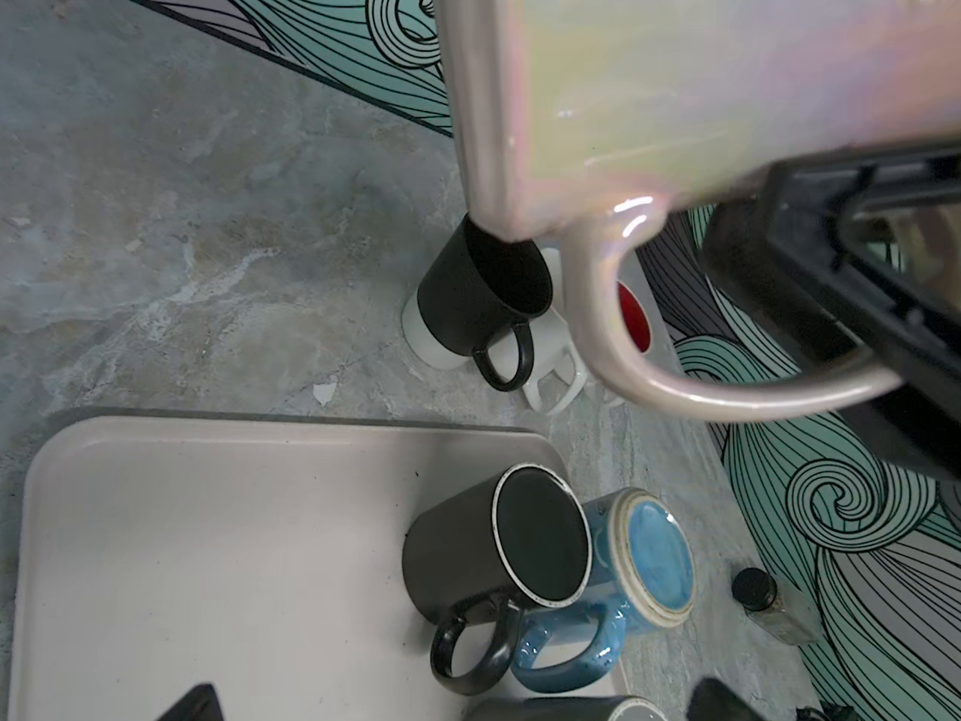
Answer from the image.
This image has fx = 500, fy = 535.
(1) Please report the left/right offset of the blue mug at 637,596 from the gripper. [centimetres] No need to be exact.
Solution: right 11 centimeters
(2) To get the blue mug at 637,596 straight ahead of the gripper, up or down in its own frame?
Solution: down
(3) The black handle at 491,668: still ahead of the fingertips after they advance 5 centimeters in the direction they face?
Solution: yes
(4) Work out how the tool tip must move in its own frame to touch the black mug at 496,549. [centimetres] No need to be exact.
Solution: right 2 centimeters, then down 10 centimeters, then forward 15 centimeters
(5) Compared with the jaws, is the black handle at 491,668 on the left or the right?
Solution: right
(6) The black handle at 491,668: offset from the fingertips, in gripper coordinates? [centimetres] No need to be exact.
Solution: right 2 centimeters, then down 15 centimeters, then forward 12 centimeters
